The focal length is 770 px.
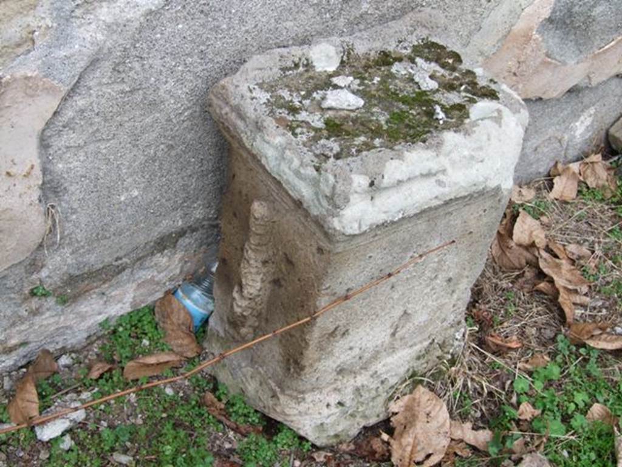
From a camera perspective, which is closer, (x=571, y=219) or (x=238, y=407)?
(x=238, y=407)

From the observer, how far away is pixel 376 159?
5.42 feet

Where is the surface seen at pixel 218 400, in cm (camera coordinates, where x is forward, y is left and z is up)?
(222, 27, -48)

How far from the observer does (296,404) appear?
81.8 inches

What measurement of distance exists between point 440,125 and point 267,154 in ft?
1.36

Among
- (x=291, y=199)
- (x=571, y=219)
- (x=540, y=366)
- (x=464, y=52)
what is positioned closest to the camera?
(x=291, y=199)

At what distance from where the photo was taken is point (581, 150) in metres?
3.31

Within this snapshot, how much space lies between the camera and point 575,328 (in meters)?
2.57

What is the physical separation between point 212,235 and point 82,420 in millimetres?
646

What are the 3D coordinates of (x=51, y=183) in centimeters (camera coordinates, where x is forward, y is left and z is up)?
(183, 61, 12)

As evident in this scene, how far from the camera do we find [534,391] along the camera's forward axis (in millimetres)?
2410

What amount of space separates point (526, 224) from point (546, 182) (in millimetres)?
439

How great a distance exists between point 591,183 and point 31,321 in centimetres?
223

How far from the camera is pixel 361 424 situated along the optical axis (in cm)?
224

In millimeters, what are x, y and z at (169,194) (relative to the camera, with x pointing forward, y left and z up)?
(2098, 384, 105)

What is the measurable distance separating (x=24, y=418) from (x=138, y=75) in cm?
95

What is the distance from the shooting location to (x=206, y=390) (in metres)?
2.24

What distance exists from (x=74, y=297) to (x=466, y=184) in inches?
43.6

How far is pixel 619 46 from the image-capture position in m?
2.96

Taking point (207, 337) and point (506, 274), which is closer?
point (207, 337)

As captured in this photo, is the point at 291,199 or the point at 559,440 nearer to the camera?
the point at 291,199

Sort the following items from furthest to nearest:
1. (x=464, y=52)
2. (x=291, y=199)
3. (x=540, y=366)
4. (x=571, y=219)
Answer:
1. (x=571, y=219)
2. (x=540, y=366)
3. (x=464, y=52)
4. (x=291, y=199)

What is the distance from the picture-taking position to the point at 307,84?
6.18 ft
